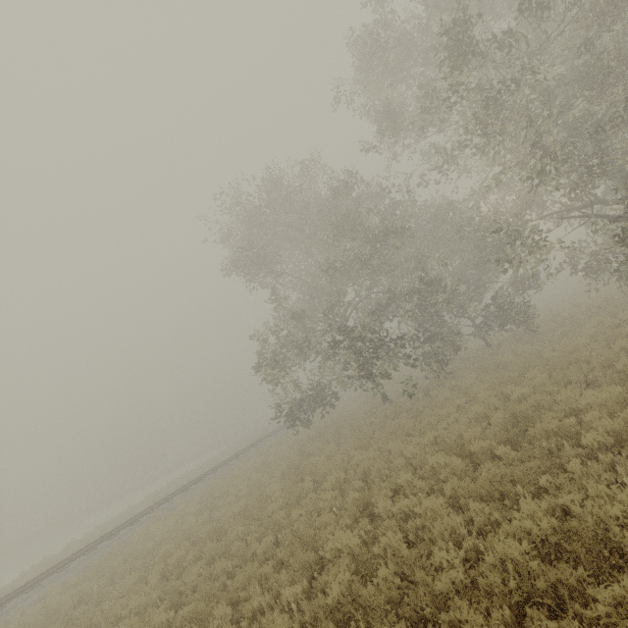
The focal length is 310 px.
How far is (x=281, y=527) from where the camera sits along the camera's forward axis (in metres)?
9.69

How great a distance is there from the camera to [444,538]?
5.51 m

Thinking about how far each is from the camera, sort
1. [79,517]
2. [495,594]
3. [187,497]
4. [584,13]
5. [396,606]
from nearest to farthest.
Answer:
[495,594], [396,606], [584,13], [187,497], [79,517]

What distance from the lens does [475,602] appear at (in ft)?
14.7

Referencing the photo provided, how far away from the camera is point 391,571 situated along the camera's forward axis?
5148mm

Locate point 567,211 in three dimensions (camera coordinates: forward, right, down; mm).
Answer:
(13492, 10899, -4406)

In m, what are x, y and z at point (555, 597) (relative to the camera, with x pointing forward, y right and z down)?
(3.90, 3.01, 3.52)

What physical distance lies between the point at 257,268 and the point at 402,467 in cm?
1375

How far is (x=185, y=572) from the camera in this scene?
9539 millimetres

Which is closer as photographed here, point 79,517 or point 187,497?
point 187,497

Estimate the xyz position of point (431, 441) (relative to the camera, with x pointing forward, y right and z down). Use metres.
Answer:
(10.10, 3.77, 4.09)

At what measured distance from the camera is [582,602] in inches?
139

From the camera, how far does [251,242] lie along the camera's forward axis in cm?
1744

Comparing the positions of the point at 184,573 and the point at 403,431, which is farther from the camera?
the point at 403,431

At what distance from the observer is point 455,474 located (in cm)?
757

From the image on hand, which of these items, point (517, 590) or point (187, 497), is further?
point (187, 497)

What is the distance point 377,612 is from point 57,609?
45.0 ft

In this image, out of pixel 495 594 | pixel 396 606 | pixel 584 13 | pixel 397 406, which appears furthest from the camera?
pixel 397 406

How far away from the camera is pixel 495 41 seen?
9.49 m

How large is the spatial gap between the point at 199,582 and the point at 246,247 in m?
14.6
